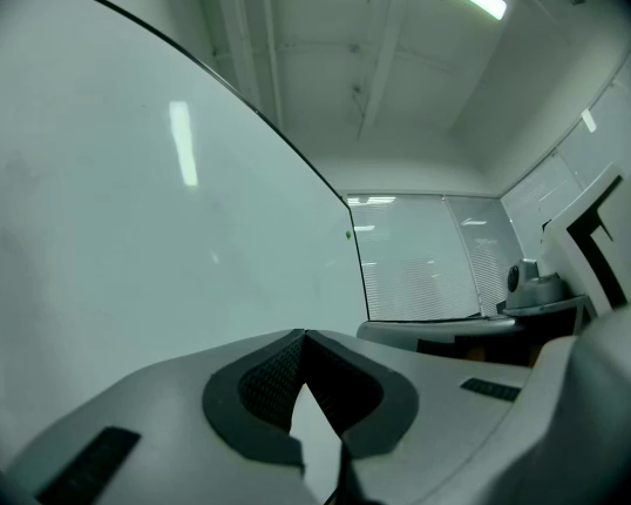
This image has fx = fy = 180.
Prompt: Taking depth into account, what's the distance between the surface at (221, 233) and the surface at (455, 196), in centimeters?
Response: about 248 centimeters

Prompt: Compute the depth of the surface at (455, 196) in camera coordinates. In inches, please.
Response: about 70 inches

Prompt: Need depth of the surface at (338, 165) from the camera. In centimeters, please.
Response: about 177 centimeters

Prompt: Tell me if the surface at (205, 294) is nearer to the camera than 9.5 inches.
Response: yes

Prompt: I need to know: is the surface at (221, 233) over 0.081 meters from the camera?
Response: yes

